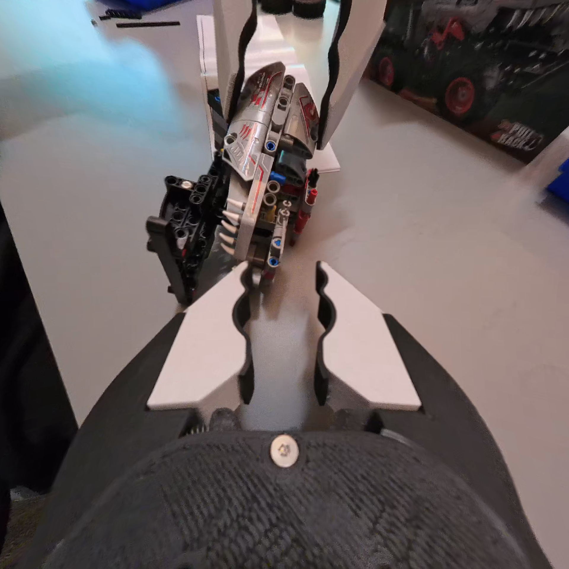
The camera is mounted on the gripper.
the spot at (322, 356) distance from lens: 7.5cm.
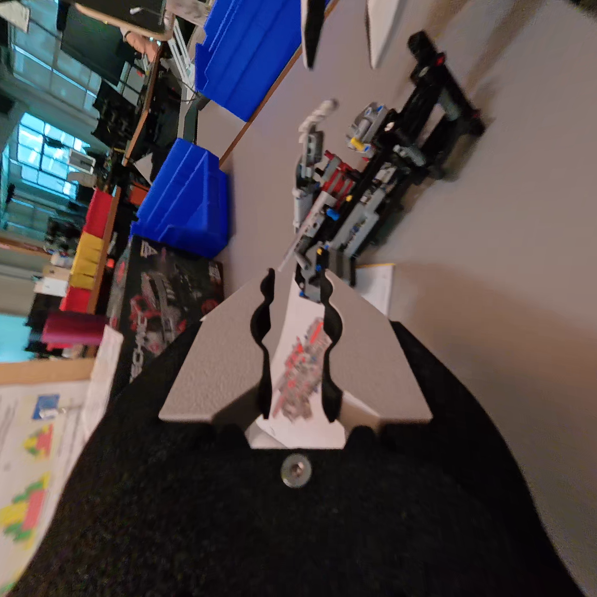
the spot at (567, 61) distance from lens: 16.1cm.
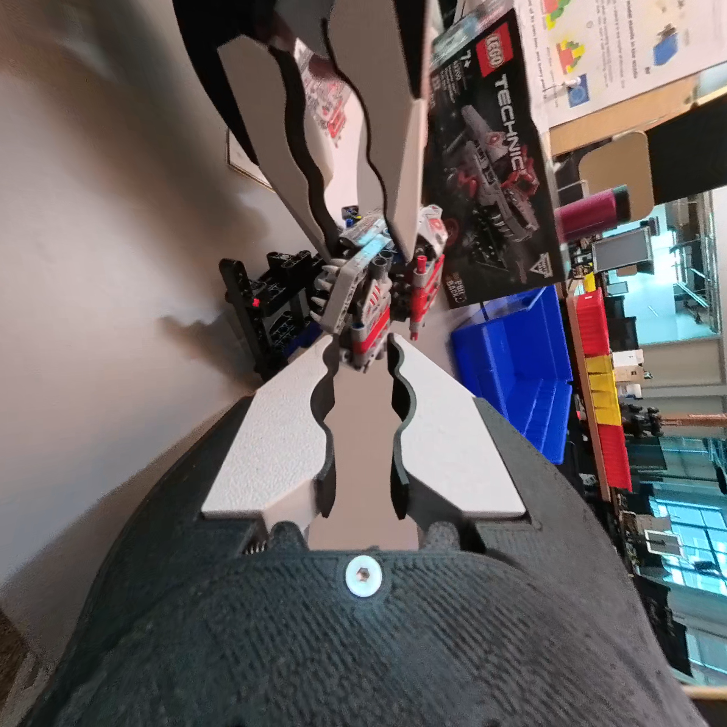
the spot at (209, 513) distance from lens: 6.3cm.
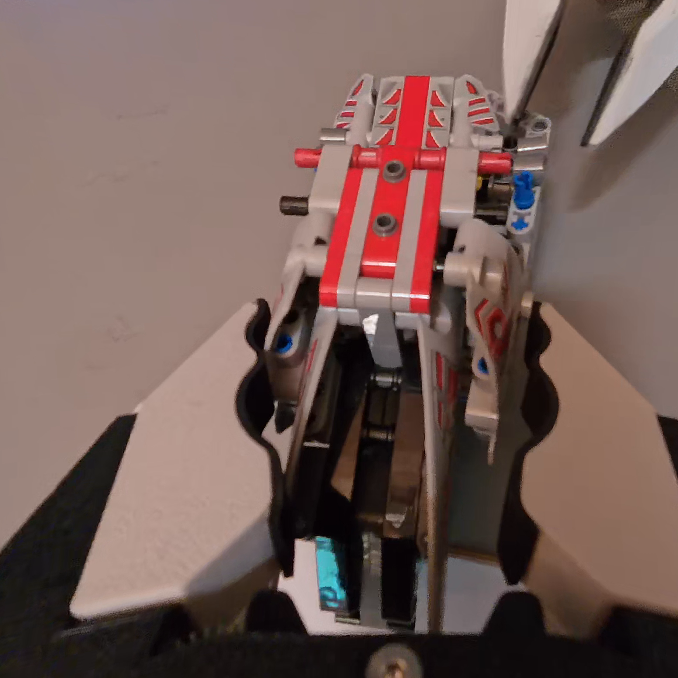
the spot at (601, 453) distance from lens: 7.6cm.
